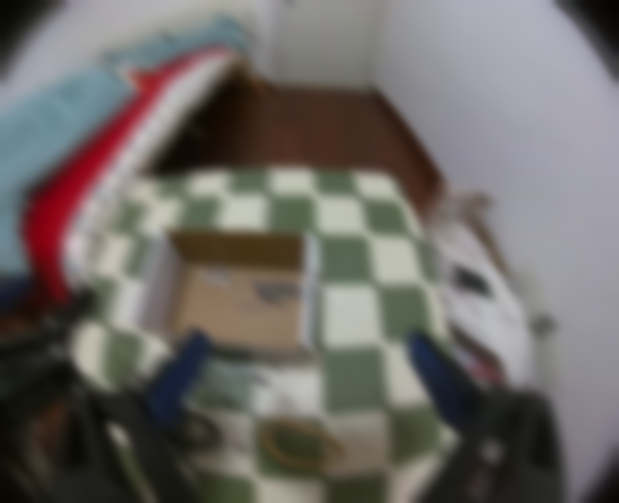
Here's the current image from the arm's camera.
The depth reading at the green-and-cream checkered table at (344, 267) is 0.32 metres.
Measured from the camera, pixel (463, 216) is 0.69 metres away.
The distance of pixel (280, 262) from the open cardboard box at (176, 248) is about 0.14 metres.
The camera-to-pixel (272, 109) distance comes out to 1.46 metres.
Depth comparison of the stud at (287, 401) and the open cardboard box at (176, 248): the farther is the open cardboard box.
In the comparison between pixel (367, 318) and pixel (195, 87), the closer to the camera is pixel (367, 318).
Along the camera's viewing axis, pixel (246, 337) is 0.26 metres out.
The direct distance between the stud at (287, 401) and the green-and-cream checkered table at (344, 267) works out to 0.19 metres.
